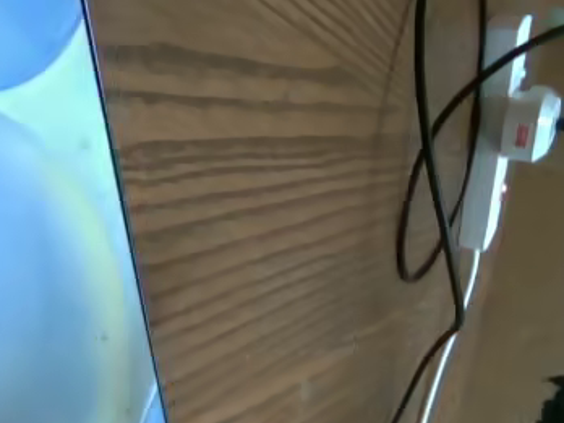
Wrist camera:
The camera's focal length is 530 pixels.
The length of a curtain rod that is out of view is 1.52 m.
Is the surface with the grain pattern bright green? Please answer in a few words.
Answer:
No, it is brown.
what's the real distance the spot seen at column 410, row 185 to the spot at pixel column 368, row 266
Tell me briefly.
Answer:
Best guess: 6.5 cm.
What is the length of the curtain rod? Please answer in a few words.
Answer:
1.52 m
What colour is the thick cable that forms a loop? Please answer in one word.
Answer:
Black
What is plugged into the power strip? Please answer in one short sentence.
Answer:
A plug with a small red label is on the power strip.
